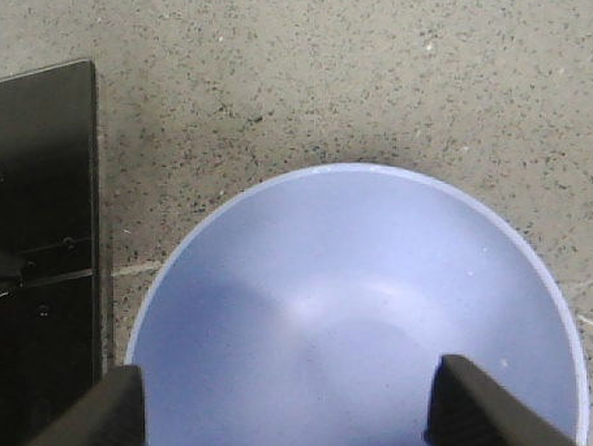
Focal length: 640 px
Prompt: Tell me which of the surface at (117, 12) and the surface at (270, 420) sits nearer to the lens. Answer in a sentence.
Response: Depth-wise, of the surface at (117, 12) and the surface at (270, 420), the nearer is the surface at (270, 420).

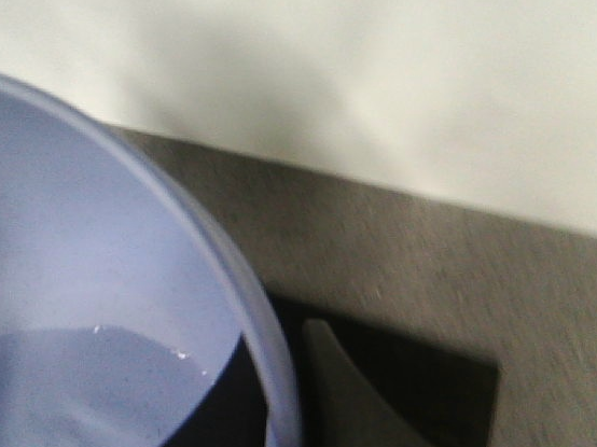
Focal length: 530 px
Prompt: Tell me which of the surface at (231, 443) and the surface at (303, 125) sits nearer to the lens. Answer in a sentence.
Response: Depth-wise, of the surface at (231, 443) and the surface at (303, 125), the nearer is the surface at (231, 443).

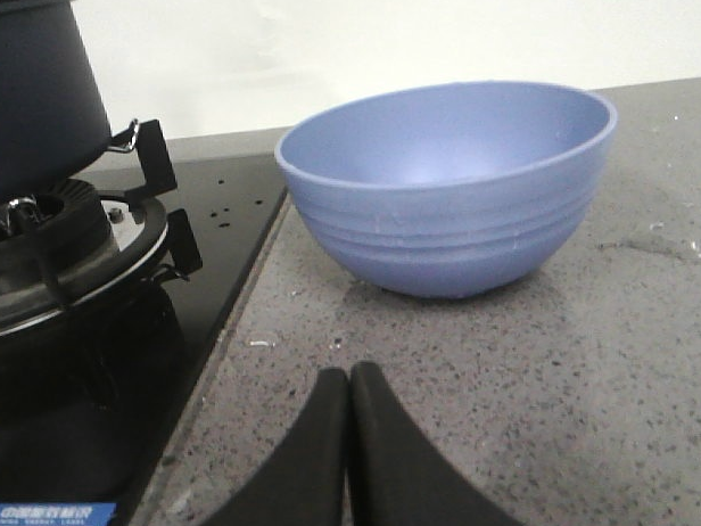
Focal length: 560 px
Prompt: Tell me which of the surface at (660, 377) and the surface at (82, 266) sits nearer to the lens. Answer in a sentence.
Response: Depth-wise, of the surface at (660, 377) and the surface at (82, 266), the nearer is the surface at (660, 377).

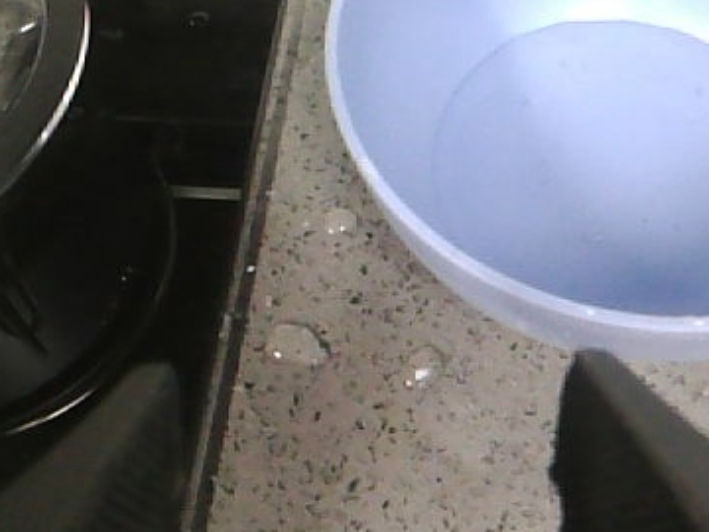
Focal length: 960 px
Prompt: Tell me which of the surface at (83, 499) and the surface at (195, 393) sits nearer to the lens. Answer in a sentence.
Response: Depth-wise, of the surface at (83, 499) and the surface at (195, 393), the nearer is the surface at (83, 499).

